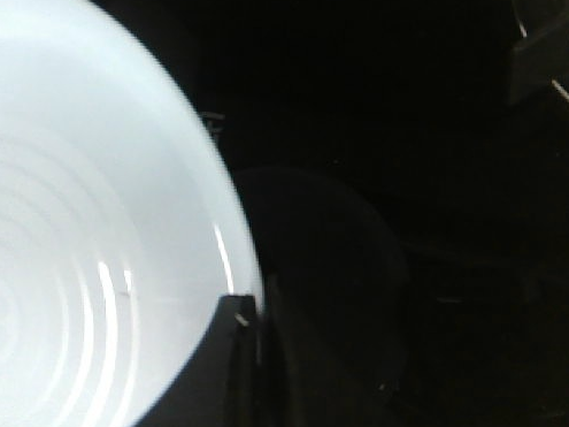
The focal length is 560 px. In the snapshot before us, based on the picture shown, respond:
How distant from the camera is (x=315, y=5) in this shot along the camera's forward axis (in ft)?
0.813

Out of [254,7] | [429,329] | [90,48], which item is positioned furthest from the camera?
[254,7]

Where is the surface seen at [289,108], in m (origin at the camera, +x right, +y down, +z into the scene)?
(0.002, -0.046, 0.245)

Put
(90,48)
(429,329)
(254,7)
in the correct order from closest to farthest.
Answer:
(90,48) < (429,329) < (254,7)

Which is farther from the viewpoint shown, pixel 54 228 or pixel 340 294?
pixel 340 294

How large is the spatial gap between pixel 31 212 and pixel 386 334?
0.140 m

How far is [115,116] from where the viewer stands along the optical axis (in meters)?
0.126

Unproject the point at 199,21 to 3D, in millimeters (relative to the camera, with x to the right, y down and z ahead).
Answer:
(-41, -92, 266)

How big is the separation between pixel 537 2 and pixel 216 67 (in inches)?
5.25

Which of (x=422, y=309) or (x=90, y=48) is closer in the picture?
(x=90, y=48)

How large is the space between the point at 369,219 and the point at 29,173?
0.443ft

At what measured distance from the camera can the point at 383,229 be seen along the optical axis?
0.227m

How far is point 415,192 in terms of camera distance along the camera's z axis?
22.5cm

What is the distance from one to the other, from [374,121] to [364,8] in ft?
0.164

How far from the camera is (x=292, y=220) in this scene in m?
0.239

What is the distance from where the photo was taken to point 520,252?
8.31 inches

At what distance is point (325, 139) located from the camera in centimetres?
23.9

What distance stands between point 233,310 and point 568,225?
5.91 inches

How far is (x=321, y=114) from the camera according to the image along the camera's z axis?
24.1cm

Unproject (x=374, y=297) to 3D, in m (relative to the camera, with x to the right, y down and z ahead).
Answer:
(0.035, 0.032, 0.225)

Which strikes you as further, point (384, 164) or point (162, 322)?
point (384, 164)

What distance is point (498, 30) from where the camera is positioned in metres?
0.223

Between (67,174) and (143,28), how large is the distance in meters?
0.168
